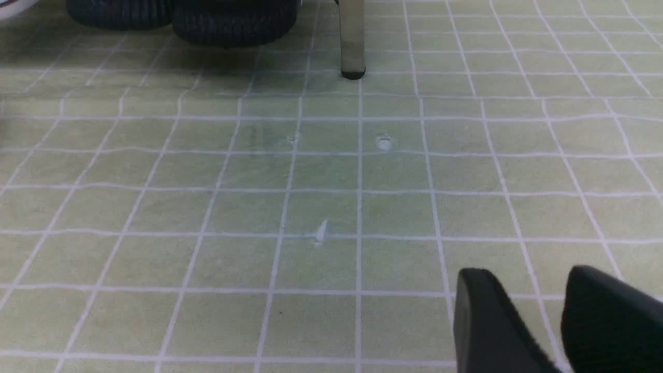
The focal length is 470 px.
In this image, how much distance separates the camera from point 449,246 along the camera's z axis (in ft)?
0.92

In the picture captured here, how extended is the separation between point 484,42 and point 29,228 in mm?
417

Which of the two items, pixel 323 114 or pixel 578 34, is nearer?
pixel 323 114

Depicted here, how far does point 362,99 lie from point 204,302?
0.22 metres

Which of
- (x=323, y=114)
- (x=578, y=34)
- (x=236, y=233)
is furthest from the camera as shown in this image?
(x=578, y=34)

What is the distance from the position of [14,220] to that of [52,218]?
0.079 ft

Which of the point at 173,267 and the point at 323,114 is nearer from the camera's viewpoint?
the point at 173,267

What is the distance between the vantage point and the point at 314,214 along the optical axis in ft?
0.99

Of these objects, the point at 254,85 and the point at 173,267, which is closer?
the point at 173,267

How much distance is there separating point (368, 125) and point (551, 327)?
0.20 metres

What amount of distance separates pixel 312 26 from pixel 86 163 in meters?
0.28

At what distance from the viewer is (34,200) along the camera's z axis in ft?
1.03

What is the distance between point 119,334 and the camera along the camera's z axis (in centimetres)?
24.4

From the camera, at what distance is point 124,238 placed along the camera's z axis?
0.954 feet

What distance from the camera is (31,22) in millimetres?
524

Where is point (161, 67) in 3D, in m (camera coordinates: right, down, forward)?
(-0.169, -0.120, 0.444)

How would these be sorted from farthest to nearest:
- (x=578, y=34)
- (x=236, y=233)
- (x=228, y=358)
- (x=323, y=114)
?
(x=578, y=34)
(x=323, y=114)
(x=236, y=233)
(x=228, y=358)

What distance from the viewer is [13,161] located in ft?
1.13

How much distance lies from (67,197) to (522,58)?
0.40m

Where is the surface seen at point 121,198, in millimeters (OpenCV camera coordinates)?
(-147, 2, 316)

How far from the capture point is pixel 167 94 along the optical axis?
1.331 ft

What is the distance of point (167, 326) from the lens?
0.25 m

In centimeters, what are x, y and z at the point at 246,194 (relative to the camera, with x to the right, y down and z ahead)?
(-6.4, 0.0, 31.8)
